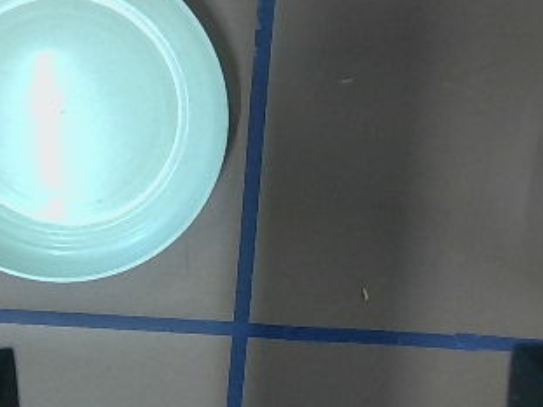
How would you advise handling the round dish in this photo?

Grasp it gently by the rim.

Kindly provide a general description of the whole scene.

A pale mint-green plate, partly out of view, rests on a grey surface at the upper left. Strips of blue tape cross on the surface, and a few tiny bits of debris lie to the right. Dark shapes, probably the gripper's fingers, are visible at the lower left and right edges.

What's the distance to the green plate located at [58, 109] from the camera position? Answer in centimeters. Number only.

47.6

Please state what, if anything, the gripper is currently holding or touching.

The gripper does not appear to be holding or touching anything.

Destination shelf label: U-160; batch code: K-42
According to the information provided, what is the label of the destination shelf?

U-160

